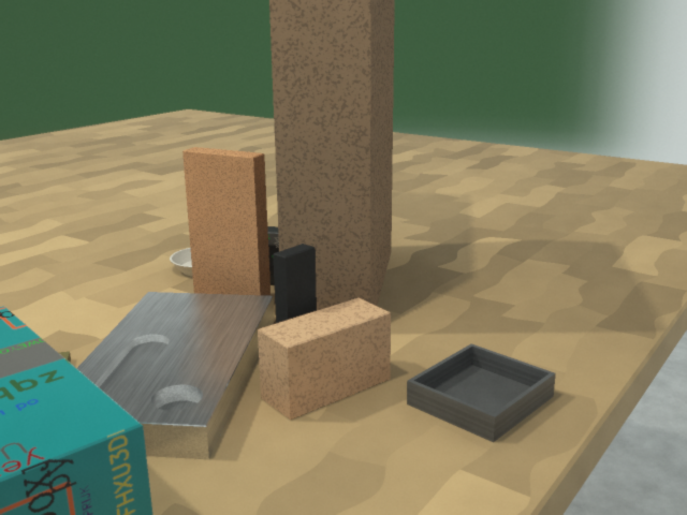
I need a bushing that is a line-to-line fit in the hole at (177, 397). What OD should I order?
3 centimeters.
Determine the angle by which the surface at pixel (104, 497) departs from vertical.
0°.
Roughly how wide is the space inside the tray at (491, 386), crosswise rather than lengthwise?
6 centimeters.
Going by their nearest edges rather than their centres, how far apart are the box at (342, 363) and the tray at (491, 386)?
3 centimeters.
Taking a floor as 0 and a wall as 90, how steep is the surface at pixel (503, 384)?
0°.
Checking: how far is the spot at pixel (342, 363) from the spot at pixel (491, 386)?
9 centimeters.
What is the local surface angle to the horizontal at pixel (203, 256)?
90°.
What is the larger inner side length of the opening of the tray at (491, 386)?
6 centimeters.
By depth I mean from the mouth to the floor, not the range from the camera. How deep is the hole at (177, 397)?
1 centimeter.
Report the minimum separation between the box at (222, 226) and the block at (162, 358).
1 centimeter.
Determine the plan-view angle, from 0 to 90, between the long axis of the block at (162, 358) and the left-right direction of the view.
84°.
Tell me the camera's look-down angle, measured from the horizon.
19°.
